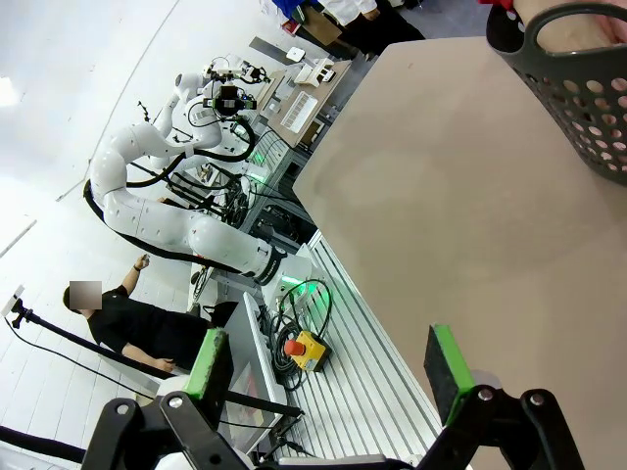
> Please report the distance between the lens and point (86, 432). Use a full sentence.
The range from the camera to point (86, 432) is 136.6 cm.
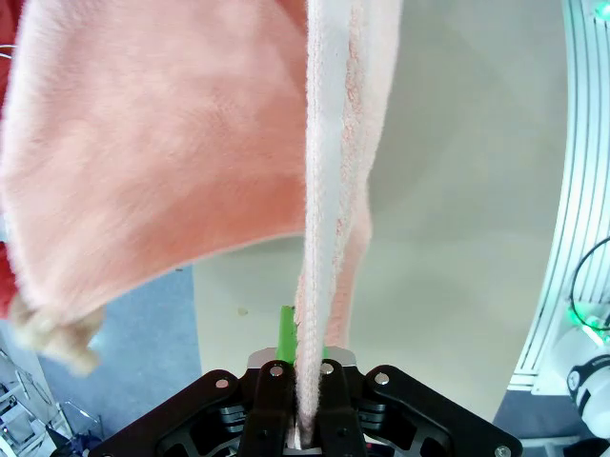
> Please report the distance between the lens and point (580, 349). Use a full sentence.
The range from the camera to point (580, 349) is 50.5 cm.
